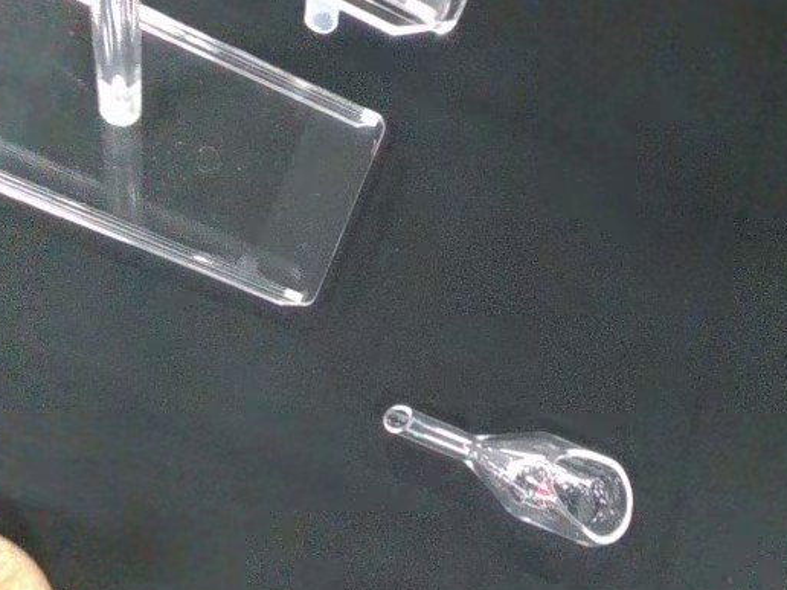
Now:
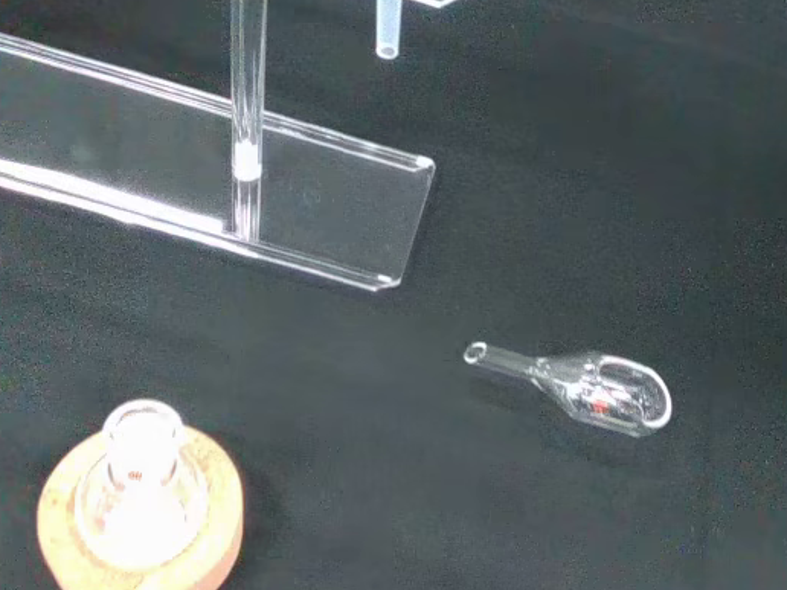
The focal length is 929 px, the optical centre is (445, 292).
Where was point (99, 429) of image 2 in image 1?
out of view
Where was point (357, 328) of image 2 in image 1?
[248, 362]
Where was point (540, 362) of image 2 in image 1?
[480, 440]
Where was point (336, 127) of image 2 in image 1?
[257, 47]
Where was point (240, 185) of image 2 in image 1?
[110, 131]
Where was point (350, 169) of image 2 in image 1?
[270, 118]
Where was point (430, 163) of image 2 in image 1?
[379, 121]
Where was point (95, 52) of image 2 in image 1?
out of view
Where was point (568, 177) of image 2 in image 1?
[559, 156]
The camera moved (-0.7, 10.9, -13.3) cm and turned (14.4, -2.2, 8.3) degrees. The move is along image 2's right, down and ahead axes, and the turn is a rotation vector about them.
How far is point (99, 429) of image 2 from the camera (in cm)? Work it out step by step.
Match in image 1: out of view, so can't triangulate
Estimated depth: about 42.6 cm
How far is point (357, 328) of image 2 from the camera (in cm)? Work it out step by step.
Match in image 1: (248, 362)
Lens distortion: small
Corrected for the turn = (248, 362) rotated by (-14.4, 2.2, -8.3) degrees = (305, 632)
Disparity in y = 632 - 328 = 304 px
Pixels from centre = 632 - 292 = 340 px
Depth = (focal length * move down - pixels from centre * move ahead) / disparity = (929 * 10.9 - 340 * (-13.3)) / 304 = (10126.1 - (-4522)) / 304 = 14648.1 / 304 = 48.2 cm
